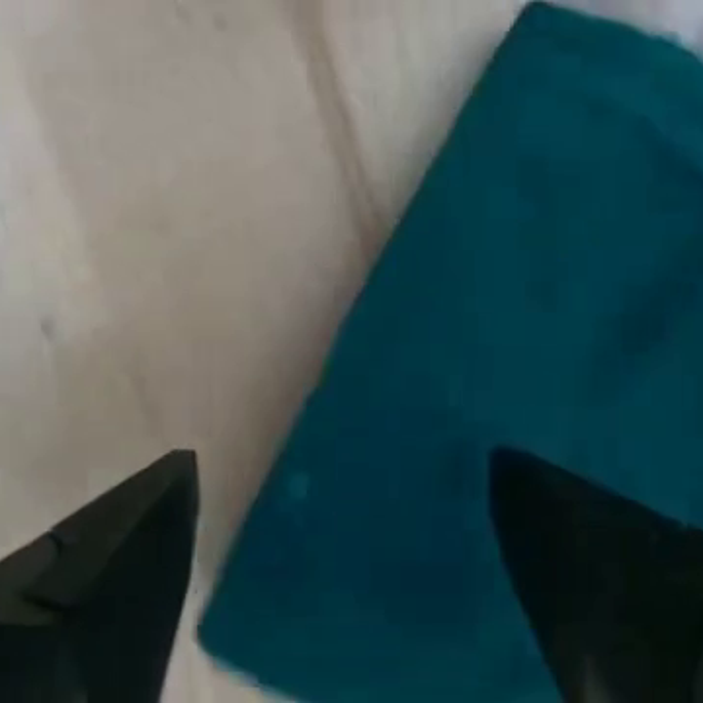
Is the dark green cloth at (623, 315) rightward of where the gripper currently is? yes
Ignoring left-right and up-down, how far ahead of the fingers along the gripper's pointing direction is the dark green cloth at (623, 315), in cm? 2.1
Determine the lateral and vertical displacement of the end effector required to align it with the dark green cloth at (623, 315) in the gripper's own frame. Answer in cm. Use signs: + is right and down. [5.6, -2.2]
